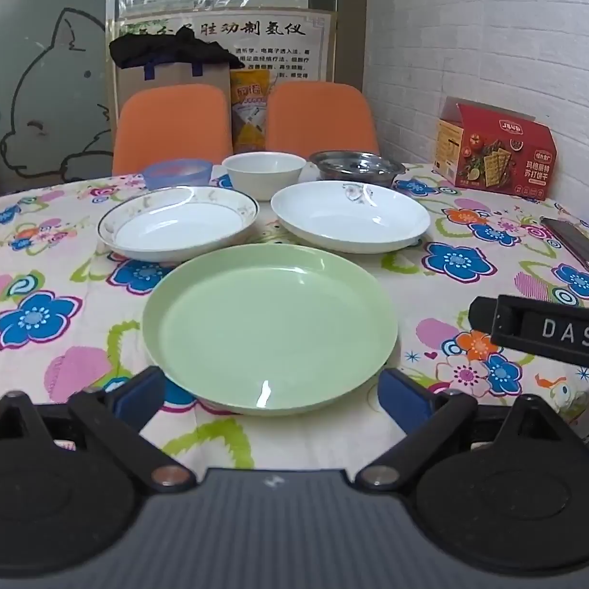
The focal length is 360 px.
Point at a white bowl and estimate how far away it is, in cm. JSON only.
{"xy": [352, 217], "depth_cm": 43.5}
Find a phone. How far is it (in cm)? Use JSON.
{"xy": [576, 243], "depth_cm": 38.9}
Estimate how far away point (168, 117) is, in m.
0.928
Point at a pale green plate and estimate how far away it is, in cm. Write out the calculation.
Pixel: (267, 330)
Opposite edges: (143, 329), (396, 329)
Apparent span = 396 − 143 = 253 px
Physical span ≈ 17.6 cm
Distance from the camera = focal length × physical span ÷ apparent span = 360 × 17.6 ÷ 253 = 25.0 cm
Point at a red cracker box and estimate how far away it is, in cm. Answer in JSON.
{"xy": [488, 148], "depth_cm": 52.8}
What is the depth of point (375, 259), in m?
0.348
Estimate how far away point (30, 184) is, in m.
1.382
